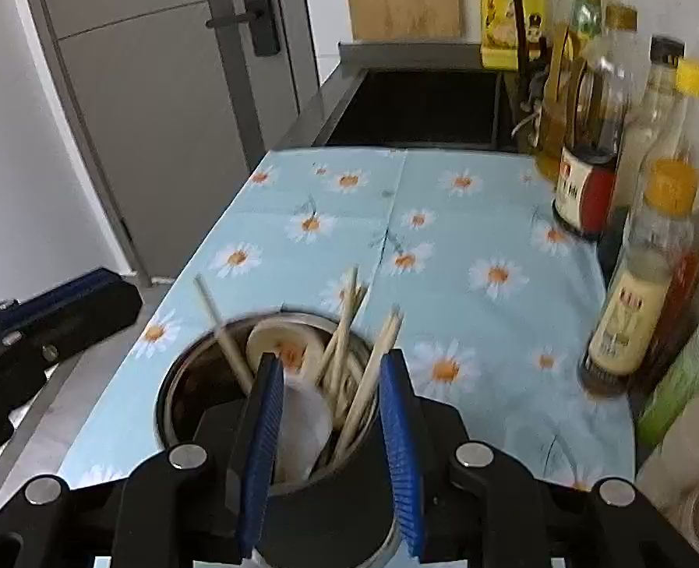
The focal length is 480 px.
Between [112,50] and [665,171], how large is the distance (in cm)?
144.7

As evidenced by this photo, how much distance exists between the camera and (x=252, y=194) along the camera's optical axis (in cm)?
64.4

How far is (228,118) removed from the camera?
1283 millimetres

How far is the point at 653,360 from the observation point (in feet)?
1.056

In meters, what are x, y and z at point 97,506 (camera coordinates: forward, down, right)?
(0.071, 0.041, -0.045)

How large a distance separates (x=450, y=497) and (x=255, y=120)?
1.320 metres

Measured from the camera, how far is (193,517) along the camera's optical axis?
0.228 feet

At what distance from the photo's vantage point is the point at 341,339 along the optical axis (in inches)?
8.57

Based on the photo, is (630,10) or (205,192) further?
(205,192)

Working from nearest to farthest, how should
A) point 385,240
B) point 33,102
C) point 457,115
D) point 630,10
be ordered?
point 630,10 → point 385,240 → point 457,115 → point 33,102

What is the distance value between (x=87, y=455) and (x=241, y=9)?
1.089 metres

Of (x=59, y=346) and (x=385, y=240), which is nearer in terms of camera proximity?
(x=59, y=346)

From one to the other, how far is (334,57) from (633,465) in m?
1.081

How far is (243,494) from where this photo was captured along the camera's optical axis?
0.076 meters

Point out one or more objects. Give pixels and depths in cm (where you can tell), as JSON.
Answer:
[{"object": "daisy cloth", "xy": [411, 231], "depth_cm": 54.2}, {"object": "pale spoon", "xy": [283, 344]}, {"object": "holder", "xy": [318, 520], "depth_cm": 19.5}]

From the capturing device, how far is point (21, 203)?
50.73 inches

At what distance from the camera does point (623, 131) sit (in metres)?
0.379

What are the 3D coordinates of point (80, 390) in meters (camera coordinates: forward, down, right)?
(1.499, 0.401, -0.957)
